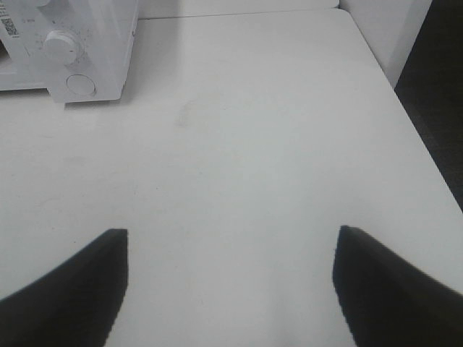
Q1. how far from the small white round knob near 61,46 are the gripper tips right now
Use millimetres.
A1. Approximately 396mm.

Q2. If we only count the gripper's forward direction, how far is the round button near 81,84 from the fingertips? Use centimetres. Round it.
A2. Roughly 39cm ahead of the tips.

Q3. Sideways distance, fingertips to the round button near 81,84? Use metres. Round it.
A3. About 0.19m to the left, I think.

